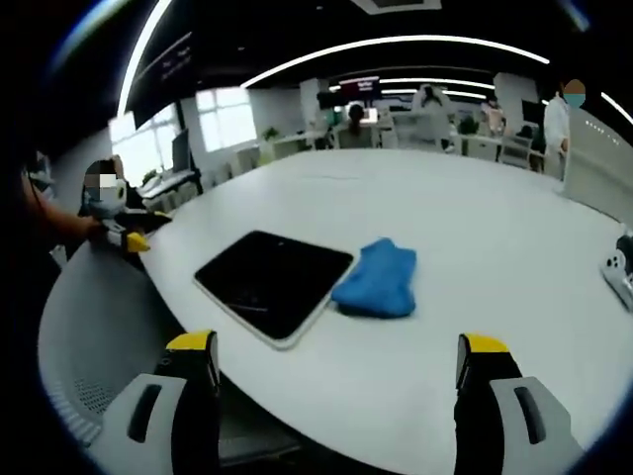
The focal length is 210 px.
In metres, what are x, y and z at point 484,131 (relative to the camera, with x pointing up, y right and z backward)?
(1.877, 2.624, -2.401)

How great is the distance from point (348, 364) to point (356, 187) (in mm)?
468

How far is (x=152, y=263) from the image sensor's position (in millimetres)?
360

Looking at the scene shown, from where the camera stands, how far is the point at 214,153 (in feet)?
13.587

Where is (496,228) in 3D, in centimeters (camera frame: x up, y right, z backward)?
(2.7, 31.7, -30.1)

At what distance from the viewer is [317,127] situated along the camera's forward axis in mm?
4166

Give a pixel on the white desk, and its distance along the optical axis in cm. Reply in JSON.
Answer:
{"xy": [495, 247], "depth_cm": 25.6}

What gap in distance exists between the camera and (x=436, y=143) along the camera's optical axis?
57.57 inches

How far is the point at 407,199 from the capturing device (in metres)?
0.443

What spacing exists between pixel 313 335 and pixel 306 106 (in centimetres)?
684.3

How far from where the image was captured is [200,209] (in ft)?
2.075

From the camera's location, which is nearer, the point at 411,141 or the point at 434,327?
the point at 434,327

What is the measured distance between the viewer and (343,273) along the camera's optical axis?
261 millimetres

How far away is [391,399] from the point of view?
128mm

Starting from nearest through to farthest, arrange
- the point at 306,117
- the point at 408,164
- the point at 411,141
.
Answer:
the point at 408,164 < the point at 411,141 < the point at 306,117

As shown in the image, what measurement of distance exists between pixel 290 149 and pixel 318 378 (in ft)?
14.669

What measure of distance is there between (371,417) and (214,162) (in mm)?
5333

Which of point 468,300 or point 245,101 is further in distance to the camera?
point 245,101
